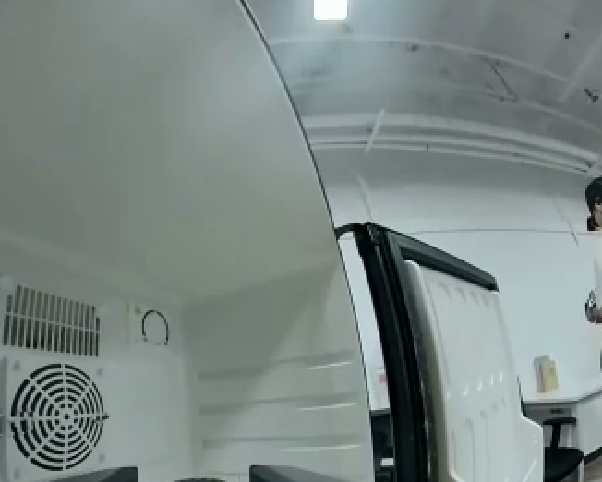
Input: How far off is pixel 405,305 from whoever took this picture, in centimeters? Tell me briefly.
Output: 28.7 centimeters.
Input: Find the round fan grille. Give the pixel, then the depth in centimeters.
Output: 58,414, 11.9 centimeters
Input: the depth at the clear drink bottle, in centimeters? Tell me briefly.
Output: I can't spot any clear drink bottle.
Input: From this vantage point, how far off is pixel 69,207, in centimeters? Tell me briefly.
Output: It's 14.6 centimeters away.
